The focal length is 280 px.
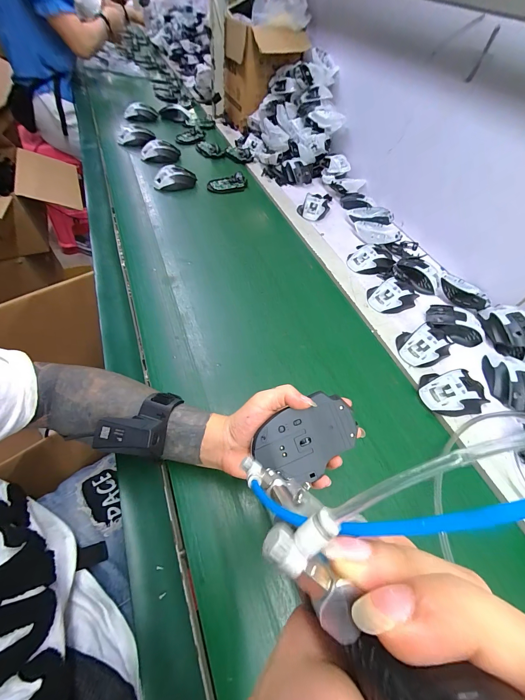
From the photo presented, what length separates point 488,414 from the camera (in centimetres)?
44.4

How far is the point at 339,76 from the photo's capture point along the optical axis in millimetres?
826

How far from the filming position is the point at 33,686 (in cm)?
22.1

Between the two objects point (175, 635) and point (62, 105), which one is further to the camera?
point (62, 105)

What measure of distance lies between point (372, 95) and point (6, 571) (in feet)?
4.038

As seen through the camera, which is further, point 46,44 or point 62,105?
point 62,105

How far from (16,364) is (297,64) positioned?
110.6 cm

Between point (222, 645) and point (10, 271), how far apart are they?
50.15 inches

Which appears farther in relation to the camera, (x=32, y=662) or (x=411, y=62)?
(x=411, y=62)

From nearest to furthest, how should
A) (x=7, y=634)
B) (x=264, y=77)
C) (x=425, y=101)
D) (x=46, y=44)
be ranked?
(x=7, y=634) → (x=425, y=101) → (x=264, y=77) → (x=46, y=44)

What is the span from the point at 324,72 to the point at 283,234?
58.5cm

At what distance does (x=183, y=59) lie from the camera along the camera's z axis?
1.456 m

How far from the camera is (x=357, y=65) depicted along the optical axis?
2.580 feet

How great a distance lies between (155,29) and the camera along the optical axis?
1501 millimetres

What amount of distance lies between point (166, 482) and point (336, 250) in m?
0.606

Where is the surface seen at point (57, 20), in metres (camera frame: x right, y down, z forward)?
(-0.690, -1.105, 0.924)

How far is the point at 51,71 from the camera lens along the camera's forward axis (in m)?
1.078

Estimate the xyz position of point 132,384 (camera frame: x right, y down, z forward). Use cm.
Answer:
(-15.7, 4.2, 33.3)

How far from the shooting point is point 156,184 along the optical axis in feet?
2.398

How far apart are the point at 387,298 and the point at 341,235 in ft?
0.814

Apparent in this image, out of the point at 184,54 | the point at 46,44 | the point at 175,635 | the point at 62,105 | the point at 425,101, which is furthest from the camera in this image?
the point at 184,54

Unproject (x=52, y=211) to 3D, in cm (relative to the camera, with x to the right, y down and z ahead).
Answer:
(-113.2, -74.3, 148.1)

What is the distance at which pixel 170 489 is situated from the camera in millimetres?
334
